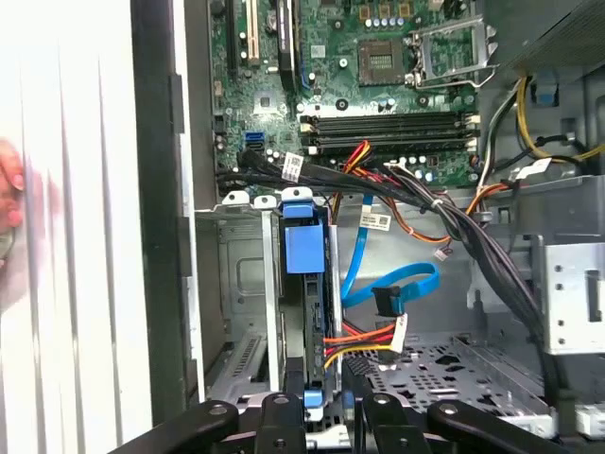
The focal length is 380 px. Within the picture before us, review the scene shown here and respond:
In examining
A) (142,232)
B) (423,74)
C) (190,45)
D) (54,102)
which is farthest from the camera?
(54,102)

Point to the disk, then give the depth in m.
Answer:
[304,248], 0.209 m

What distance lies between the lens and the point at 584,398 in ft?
0.716

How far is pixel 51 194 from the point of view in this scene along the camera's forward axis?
37.2 cm

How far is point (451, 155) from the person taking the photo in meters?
0.346

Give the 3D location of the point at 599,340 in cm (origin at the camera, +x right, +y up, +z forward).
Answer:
(16.4, -5.9, 20.3)

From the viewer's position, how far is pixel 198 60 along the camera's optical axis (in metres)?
0.301

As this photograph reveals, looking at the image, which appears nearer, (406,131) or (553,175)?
(553,175)

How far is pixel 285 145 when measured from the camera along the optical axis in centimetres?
34.8

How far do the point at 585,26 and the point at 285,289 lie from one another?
0.266 m

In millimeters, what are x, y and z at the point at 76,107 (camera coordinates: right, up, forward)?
(-224, 124, 371)

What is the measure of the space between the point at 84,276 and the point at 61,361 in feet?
0.292

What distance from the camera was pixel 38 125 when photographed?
37.1 centimetres

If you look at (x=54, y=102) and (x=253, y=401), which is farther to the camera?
(x=54, y=102)

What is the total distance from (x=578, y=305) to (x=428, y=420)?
0.149 metres

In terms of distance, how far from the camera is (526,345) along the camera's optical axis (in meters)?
0.289

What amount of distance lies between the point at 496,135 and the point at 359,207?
0.146 meters

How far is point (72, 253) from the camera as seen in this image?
37.2 centimetres
